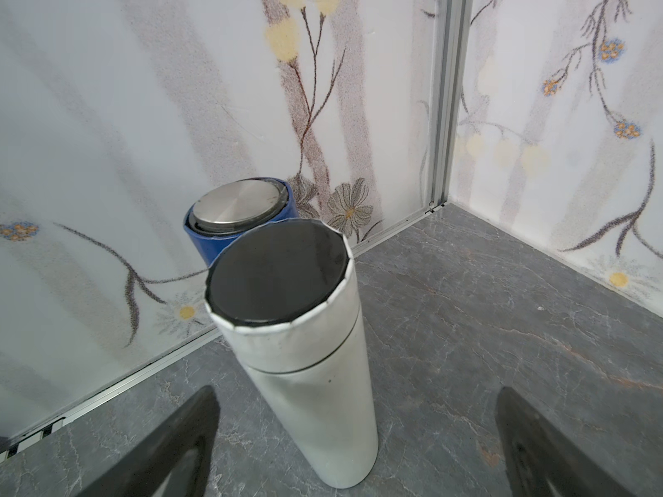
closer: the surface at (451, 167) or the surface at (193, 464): The surface at (193, 464).
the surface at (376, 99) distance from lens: 0.413 metres.
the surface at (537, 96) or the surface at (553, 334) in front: The surface at (553, 334).
